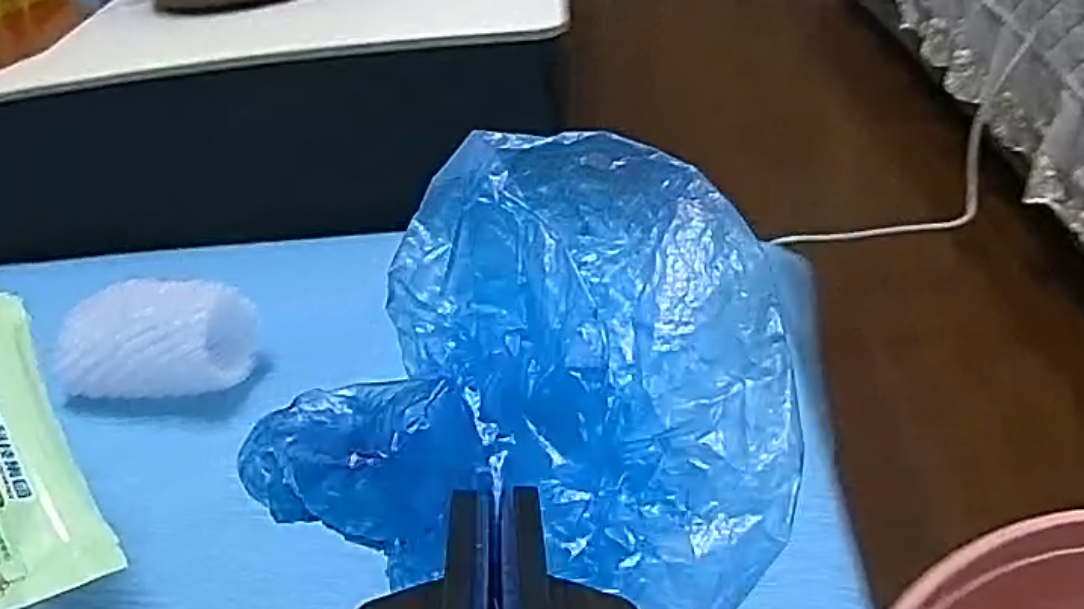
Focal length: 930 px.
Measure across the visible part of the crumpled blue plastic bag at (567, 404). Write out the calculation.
True span ≈ 8.8 cm
Opposite edges: (386, 272), (781, 559)
Span in pixels = √((781 - 386)² + (559 - 272)²) = 488 px
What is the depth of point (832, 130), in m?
1.225
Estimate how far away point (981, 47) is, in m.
0.984
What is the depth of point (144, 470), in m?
0.337
